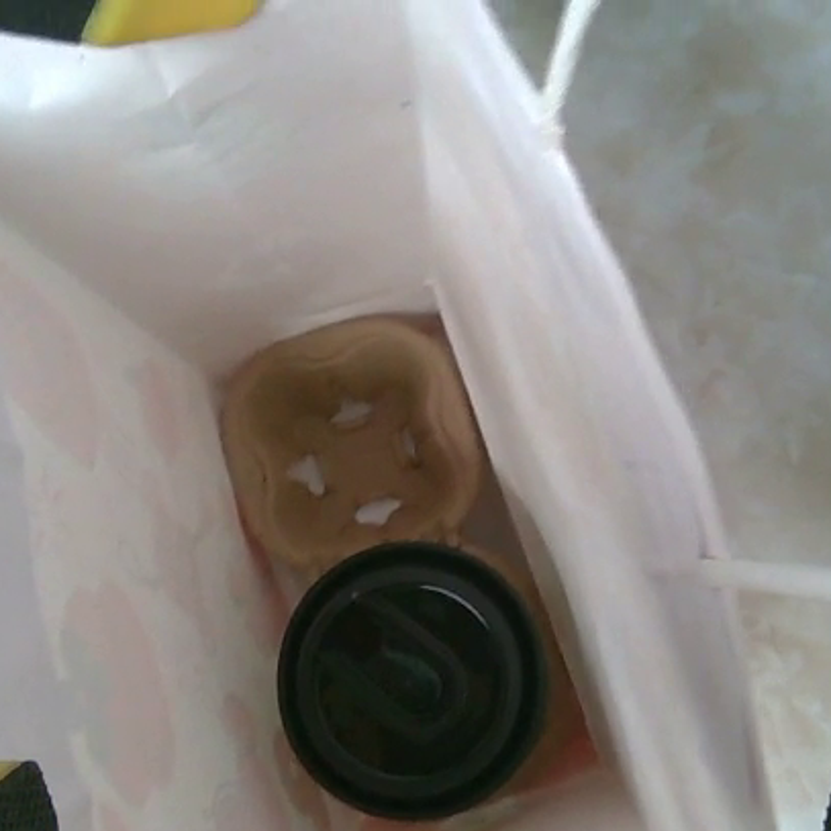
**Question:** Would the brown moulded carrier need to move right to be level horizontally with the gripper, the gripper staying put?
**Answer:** yes

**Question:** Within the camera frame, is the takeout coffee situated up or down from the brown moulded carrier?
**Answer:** down

